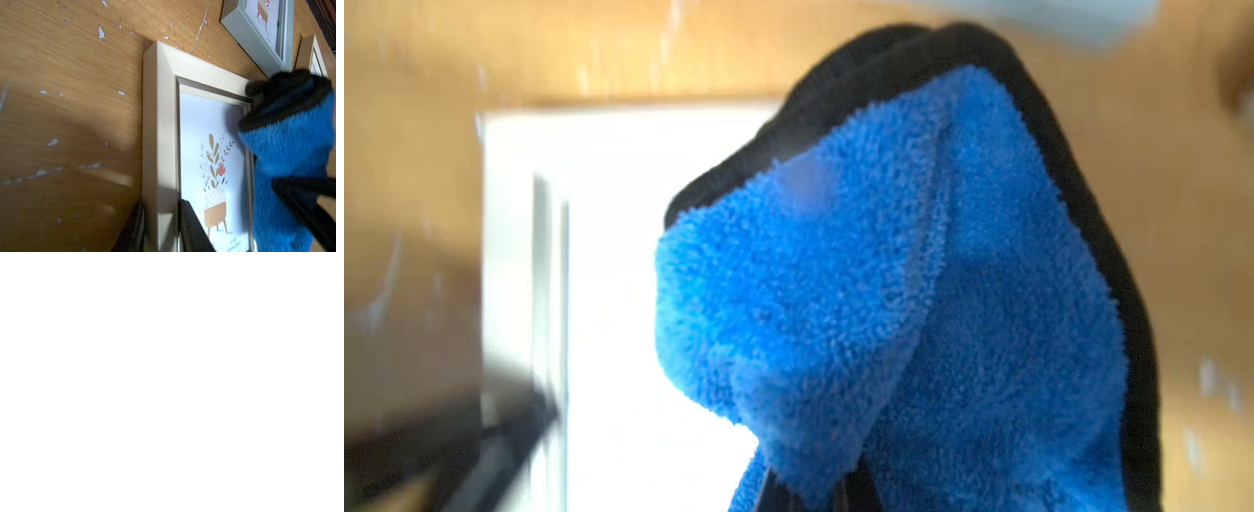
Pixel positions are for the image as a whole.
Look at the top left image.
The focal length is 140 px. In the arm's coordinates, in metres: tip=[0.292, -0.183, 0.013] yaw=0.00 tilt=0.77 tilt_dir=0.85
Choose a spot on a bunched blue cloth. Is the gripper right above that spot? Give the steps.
Bunched blue cloth: pixel (289, 153)
Spot straight below the gripper: (157, 205)
Gap right in the image ≈ 0.100 m
Gap up in the image ≈ 0.030 m
Image right, in the arm's axes = (cos(yaw), sin(yaw)) = (cos(0.00), sin(0.00)) = (1.000, 0.000)
Image up, in the arm's axes = (-sin(yaw), cos(yaw)) = (0.000, 1.000)
Move = gap right × image right + gap up × image up = 0.100 × (1.000, 0.000) + 0.030 × (0.000, 1.000) = (0.100, 0.030) m
New position = tip + move = (0.292, -0.183) + (0.100, 0.030) = (0.392, -0.153) m
Length of the move = √(0.100² + 0.030²) = 0.104 m
Lined up (within 0.02 m)? 0.104 ≥ 0.02, so no
